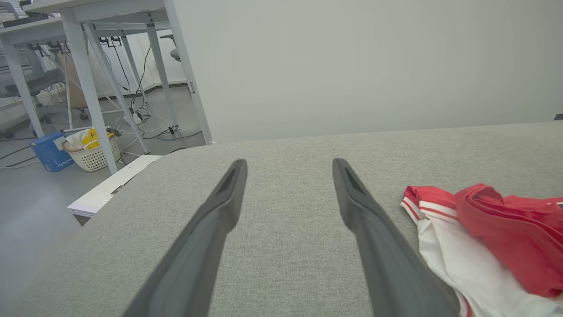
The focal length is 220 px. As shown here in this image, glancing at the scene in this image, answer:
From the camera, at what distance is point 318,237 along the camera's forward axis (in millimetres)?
245

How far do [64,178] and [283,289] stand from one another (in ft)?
5.605

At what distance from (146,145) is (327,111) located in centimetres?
123.2

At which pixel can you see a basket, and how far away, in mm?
(92, 154), 1216 mm

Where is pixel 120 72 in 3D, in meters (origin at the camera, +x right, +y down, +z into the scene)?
(-1.769, -0.855, 2.292)

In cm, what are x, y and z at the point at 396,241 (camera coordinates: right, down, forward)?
(3.5, 2.8, 6.6)

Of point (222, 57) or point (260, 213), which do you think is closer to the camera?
point (260, 213)

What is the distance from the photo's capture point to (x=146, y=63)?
8.698 feet

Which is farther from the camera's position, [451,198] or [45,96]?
[45,96]

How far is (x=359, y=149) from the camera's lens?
0.399 meters

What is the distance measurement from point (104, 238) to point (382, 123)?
0.729 metres

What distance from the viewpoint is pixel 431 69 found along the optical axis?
589 mm

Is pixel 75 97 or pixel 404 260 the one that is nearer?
pixel 404 260

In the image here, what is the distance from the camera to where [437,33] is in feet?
1.784

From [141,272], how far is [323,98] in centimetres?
59.9

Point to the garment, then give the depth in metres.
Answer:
(492, 237), 0.187 metres

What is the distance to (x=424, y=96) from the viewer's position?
628 mm

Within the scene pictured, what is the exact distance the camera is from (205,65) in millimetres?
656

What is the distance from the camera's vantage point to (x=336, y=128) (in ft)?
2.339
